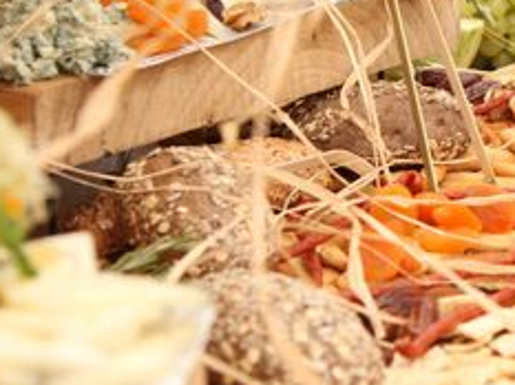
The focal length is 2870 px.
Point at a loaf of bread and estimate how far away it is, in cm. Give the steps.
Pixel: (193, 195)
Edges: (65, 229), (317, 160)
Apparent span = √((317 − 65)² + (229 − 160)²) = 261 px
Real span ≈ 18.8 cm
Distance from the camera = focal length × real span ÷ apparent span = 2870 × 18.8 ÷ 261 = 206.7 cm
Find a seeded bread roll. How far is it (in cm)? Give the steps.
Pixel: (392, 122)
Edges: (290, 116), (465, 127)
Apparent span = √((465 − 290)² + (127 − 116)²) = 175 px
Real span ≈ 14.2 cm
Distance from the camera = focal length × real span ÷ apparent span = 2870 × 14.2 ÷ 175 = 232.9 cm
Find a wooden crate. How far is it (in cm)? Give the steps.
Pixel: (226, 76)
Edges: (27, 129), (456, 14)
Apparent span = √((456 − 27)² + (129 − 14)²) = 444 px
Real span ≈ 33.3 cm
Distance from the camera = focal length × real span ÷ apparent span = 2870 × 33.3 ÷ 444 = 215.2 cm
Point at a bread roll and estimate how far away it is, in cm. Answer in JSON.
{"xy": [290, 337], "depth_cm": 183.3}
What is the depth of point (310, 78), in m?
2.331
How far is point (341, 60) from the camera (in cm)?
235.1
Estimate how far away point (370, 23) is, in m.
2.377
